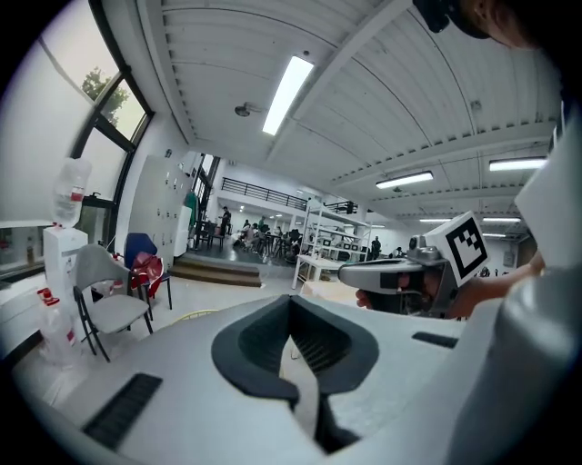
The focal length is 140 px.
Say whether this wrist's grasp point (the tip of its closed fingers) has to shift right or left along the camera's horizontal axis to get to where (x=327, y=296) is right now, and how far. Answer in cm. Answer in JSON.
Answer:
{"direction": "right", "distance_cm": 25.3}

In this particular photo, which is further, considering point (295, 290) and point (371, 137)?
point (295, 290)

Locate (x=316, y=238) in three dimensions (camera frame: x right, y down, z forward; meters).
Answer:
(0.613, 0.173, 3.162)

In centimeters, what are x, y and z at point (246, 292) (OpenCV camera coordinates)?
(-76.0, 110.6, 226.8)

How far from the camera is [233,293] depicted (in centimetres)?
211.1

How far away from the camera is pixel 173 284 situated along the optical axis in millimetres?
1740

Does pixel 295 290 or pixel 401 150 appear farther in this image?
pixel 295 290

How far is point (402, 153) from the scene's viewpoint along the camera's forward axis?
186.9 centimetres

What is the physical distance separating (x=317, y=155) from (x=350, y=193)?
80.93 inches

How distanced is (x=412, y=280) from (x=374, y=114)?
2298mm

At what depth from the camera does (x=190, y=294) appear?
1673mm

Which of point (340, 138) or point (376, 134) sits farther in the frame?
point (340, 138)

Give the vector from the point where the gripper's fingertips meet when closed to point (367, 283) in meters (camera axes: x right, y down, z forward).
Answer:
(0.084, 0.009, 0.033)

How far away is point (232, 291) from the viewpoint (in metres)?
2.185

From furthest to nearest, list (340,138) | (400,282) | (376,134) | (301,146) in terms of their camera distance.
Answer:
(301,146) > (340,138) > (376,134) > (400,282)

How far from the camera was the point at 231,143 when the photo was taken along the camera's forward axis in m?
2.675

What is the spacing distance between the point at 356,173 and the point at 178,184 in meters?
3.755

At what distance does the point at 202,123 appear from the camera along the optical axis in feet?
6.553

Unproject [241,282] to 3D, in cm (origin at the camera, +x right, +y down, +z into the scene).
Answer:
(-93.9, 101.5, 250.6)

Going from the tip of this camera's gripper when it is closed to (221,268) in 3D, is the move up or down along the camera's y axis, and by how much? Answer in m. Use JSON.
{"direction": "down", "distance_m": 0.735}

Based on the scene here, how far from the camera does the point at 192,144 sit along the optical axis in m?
2.481

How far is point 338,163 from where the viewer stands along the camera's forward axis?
9.514 ft

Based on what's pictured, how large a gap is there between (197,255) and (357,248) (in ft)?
14.383

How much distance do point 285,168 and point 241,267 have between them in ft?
8.905

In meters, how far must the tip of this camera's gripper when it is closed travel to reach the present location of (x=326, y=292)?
0.962

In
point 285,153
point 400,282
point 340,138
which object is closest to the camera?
point 400,282

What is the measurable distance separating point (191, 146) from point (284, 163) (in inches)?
91.10
